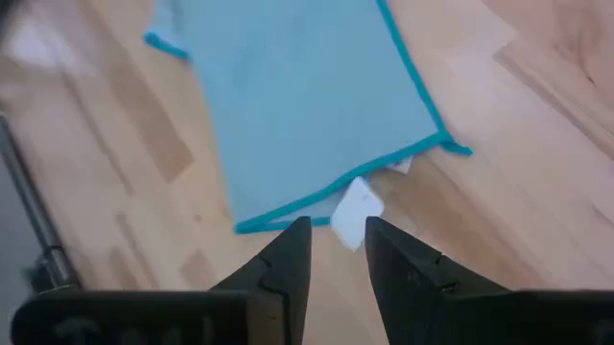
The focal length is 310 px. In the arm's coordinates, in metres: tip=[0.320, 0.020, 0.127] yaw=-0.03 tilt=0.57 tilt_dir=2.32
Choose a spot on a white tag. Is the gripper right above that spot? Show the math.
White tag: at (361, 204)
Where the gripper would land: (396, 205)
Offset right in the image: about -0.024 m
Offset up in the image: about 0.000 m
Image right, in the arm's axes = (cos(yaw), sin(yaw)) = (cos(-0.03), sin(-0.03)) = (1.000, -0.030)
Image up, in the arm's axes = (-sin(yaw), cos(yaw)) = (0.030, 1.000)
Move = offset right * image right + offset up * image up = -0.024 * (1.000, -0.030) + 0.000 * (0.030, 1.000) = (-0.024, 0.001) m
Goal = tip + move = (0.320, 0.020) + (-0.024, 0.001) = (0.296, 0.021) m
Distance to move = sqrt((-0.024)^2 + 0.001^2) = 0.024 m
Lined up (within 0.02 m)? 0.024 >= 0.02, so no
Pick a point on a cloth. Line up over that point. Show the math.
Cloth: at (324, 114)
Where the gripper would land: (396, 205)
Offset right in the image: about -0.058 m
Offset up in the image: about 0.073 m
Image right, in the arm's axes = (cos(yaw), sin(yaw)) = (cos(-0.03), sin(-0.03)) = (1.000, -0.030)
Image up, in the arm's axes = (-sin(yaw), cos(yaw)) = (0.030, 1.000)
Move = offset right * image right + offset up * image up = -0.058 * (1.000, -0.030) + 0.073 * (0.030, 1.000) = (-0.056, 0.075) m
Goal = tip + move = (0.320, 0.020) + (-0.056, 0.075) = (0.264, 0.095) m
Distance to move = sqrt((-0.056)^2 + 0.075^2) = 0.094 m
Lined up before moving (within 0.02 m)? 0.094 >= 0.02, so no
